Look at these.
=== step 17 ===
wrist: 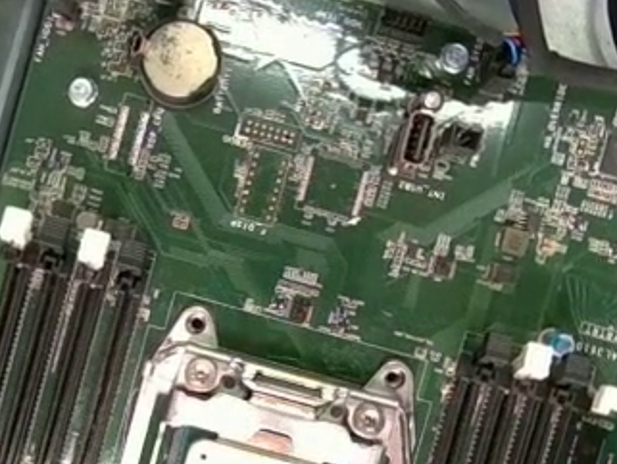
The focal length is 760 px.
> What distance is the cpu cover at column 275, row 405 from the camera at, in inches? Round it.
8
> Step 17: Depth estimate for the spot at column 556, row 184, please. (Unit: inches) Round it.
9
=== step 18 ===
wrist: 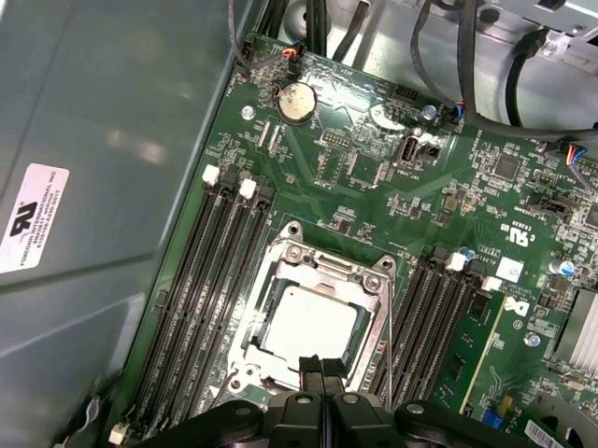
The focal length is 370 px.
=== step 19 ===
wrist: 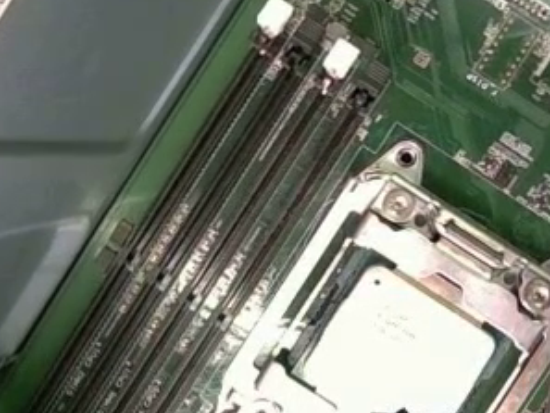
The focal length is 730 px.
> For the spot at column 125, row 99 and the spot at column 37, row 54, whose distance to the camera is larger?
spot at column 125, row 99
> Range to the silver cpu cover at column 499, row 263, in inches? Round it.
8
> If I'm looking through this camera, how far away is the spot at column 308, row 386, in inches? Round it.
8
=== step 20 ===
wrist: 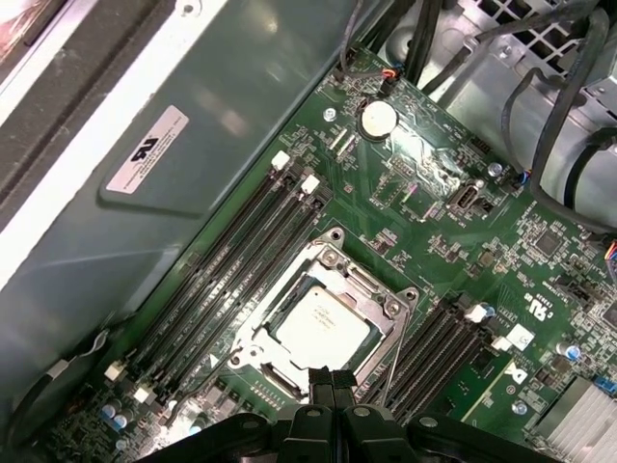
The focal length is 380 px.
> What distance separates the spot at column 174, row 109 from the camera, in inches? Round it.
4
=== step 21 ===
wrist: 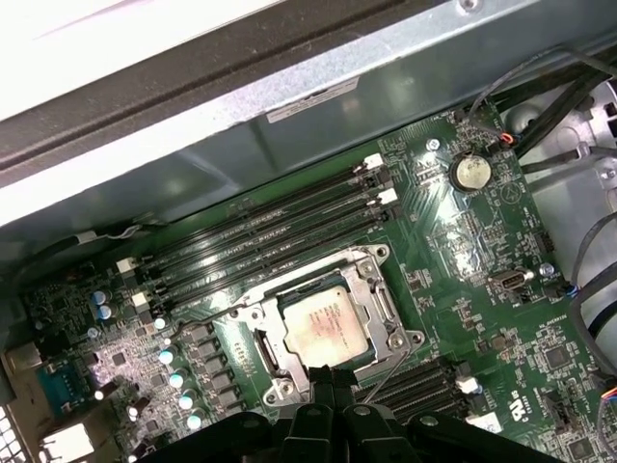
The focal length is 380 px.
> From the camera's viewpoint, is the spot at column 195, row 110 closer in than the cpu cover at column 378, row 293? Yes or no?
yes
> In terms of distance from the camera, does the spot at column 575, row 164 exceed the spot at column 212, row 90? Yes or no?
yes
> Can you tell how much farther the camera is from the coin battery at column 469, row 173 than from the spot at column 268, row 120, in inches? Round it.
4
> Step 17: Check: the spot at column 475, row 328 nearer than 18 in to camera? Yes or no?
yes
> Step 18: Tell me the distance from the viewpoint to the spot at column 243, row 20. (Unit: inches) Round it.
8
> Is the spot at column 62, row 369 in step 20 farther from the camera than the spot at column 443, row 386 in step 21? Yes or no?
no
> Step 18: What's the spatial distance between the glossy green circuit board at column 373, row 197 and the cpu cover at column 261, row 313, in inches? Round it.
4
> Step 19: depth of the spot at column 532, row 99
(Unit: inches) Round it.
8
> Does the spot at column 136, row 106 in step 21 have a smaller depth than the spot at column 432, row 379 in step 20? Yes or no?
yes
